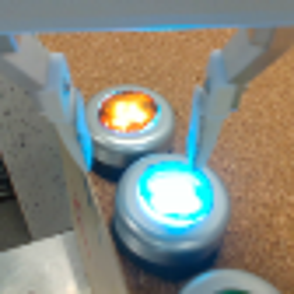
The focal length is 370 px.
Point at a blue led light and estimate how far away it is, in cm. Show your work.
Position in the image: (173, 194)
Endpoints: (150, 168), (202, 219)
Span in pixels = sqrt((202 - 150)^2 + (219 - 168)^2) = 73 px
Actual span: about 4.2 cm
Distance = focal length * actual span / span in pixels = 370 * 4.2 / 73 = 21.3 cm
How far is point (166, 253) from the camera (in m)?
0.20
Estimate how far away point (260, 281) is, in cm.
18.4
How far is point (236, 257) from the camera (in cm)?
22.9
